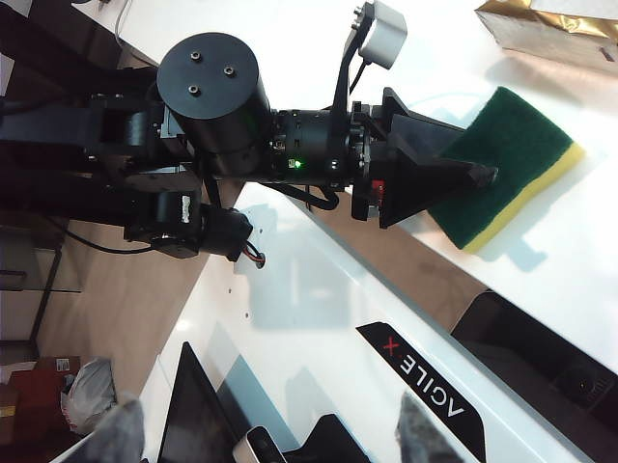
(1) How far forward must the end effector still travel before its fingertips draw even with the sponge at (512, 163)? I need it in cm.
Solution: ~22.4 centimetres
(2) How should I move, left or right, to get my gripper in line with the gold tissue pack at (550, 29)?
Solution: right
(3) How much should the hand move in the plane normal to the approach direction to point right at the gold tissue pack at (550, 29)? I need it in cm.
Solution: right: 15.1 centimetres, up: 4.5 centimetres
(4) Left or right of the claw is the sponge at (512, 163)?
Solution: right
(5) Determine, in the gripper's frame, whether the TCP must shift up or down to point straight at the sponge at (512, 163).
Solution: down
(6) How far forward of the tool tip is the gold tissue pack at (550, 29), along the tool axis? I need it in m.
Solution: ~0.240 metres
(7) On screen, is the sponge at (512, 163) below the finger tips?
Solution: no
